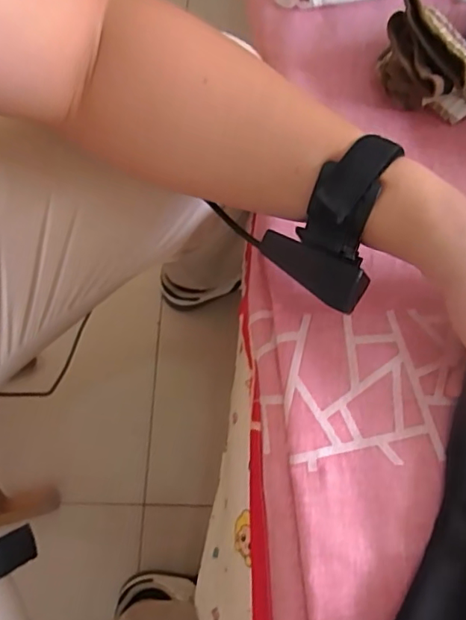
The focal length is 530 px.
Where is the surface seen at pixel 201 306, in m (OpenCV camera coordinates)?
(-0.047, -0.004, 0.912)

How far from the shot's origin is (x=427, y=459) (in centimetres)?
35.0

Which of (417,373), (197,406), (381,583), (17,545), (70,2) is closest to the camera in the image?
(70,2)

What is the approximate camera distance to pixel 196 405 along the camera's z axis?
35.62 inches

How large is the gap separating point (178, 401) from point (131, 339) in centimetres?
13.1

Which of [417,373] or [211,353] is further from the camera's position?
[211,353]

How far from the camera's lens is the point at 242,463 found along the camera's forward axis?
43.1 cm

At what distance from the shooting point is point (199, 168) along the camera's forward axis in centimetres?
33.2

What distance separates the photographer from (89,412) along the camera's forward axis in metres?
0.913

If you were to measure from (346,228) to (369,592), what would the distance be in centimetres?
23.6

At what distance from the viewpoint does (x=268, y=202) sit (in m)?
0.331

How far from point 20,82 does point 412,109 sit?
11.77 inches

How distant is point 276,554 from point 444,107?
37.1 centimetres

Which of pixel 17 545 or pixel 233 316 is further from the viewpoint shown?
pixel 233 316

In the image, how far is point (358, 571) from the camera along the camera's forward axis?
0.337m

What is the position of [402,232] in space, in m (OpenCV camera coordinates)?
(0.099, -0.044, 0.294)

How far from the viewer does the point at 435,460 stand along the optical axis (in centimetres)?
34.8

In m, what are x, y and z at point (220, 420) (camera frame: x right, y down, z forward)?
(-0.015, 0.187, 0.890)

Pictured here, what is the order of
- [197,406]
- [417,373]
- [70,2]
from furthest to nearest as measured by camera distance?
1. [197,406]
2. [417,373]
3. [70,2]

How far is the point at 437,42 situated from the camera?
379mm

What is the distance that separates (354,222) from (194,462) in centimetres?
66.0

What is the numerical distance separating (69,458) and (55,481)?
4.0 centimetres

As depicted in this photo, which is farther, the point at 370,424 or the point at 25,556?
the point at 25,556
